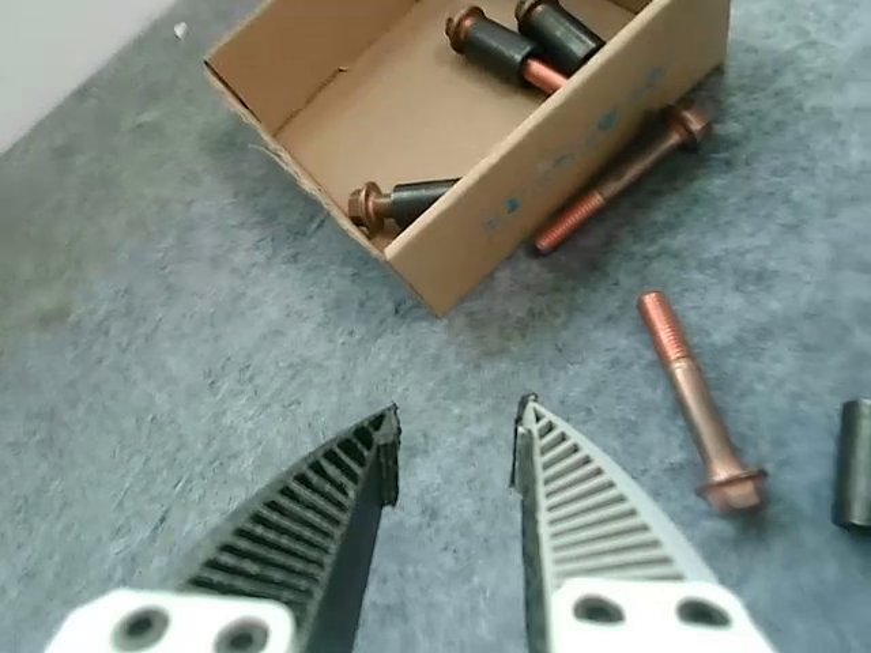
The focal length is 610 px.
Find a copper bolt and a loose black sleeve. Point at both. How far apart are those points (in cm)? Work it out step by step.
Copper bolt: pixel (696, 400), depth ≈ 18.7 cm
Loose black sleeve: pixel (855, 464), depth ≈ 16.3 cm
Gap in the image plane ≈ 3.5 cm
Depth gap = 18.7 − 16.3 = 2.4 cm
Straight-line distance = √(gap in the image plane² + depth gap²) = √(3.5² + 2.4²) = 4.2 cm
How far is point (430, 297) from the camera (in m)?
0.224
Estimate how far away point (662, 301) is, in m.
0.205
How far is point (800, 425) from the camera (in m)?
0.182
